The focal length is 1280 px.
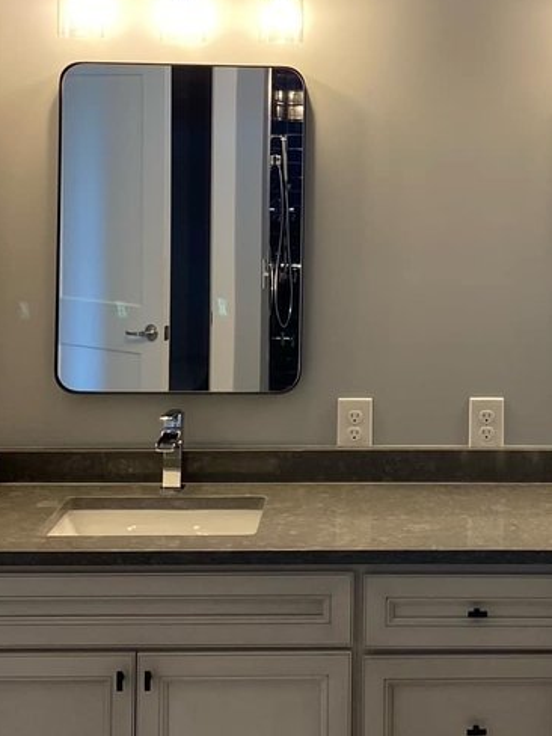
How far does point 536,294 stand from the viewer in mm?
2856

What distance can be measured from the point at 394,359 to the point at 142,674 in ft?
2.80

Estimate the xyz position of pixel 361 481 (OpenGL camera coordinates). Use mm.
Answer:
(193, -248, -2918)

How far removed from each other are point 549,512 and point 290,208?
0.86 meters

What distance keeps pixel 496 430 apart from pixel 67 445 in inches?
37.8

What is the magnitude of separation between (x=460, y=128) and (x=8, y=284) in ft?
3.50

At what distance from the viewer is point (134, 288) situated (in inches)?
115

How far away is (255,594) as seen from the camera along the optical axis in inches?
97.8

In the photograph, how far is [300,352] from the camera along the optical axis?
2895 mm

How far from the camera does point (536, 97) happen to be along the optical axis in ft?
9.17

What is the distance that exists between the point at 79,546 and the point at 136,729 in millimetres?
352

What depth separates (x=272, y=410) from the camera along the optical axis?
2.94 meters

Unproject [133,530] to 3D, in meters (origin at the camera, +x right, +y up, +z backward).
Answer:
(-0.29, -0.33, -2.81)

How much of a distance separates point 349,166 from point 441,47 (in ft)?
1.12

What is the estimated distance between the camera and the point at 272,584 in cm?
248

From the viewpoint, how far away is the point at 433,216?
2.85 m

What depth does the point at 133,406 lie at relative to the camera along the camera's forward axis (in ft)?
9.76

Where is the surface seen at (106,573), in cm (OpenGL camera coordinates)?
(-30, -37, -250)
